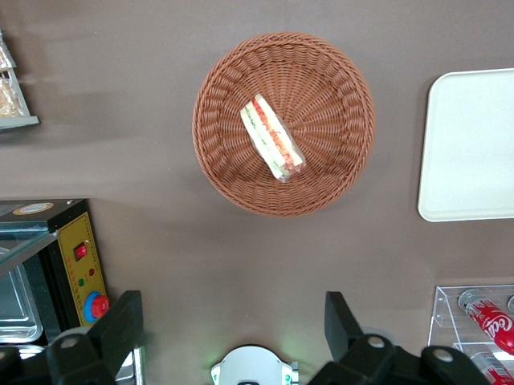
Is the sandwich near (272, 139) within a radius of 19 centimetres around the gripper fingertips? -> no
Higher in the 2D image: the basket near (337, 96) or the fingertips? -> In the 2D image, the basket near (337, 96) appears higher than the fingertips.
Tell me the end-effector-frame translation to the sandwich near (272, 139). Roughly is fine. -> Move the gripper 3 centimetres right, 9 centimetres up and 32 centimetres forward.
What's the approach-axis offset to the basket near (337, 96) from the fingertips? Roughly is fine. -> 39 centimetres from the fingertips.
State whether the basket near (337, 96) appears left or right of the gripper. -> Going by the photo, right.
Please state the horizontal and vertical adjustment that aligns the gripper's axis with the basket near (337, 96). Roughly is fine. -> The alignment correction needed for the basket near (337, 96) in the gripper's own frame is 15 centimetres right and 16 centimetres up.
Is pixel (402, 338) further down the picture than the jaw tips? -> Yes.
